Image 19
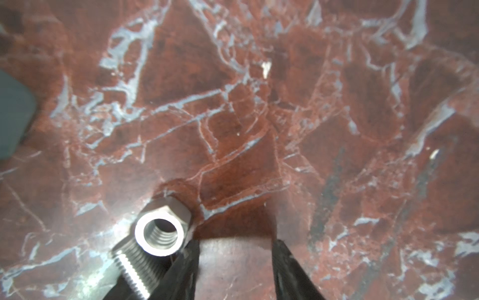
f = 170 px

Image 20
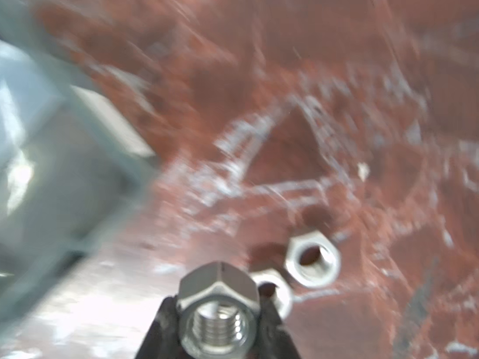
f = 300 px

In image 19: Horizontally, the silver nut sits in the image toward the left.
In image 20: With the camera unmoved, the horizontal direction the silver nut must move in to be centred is left.
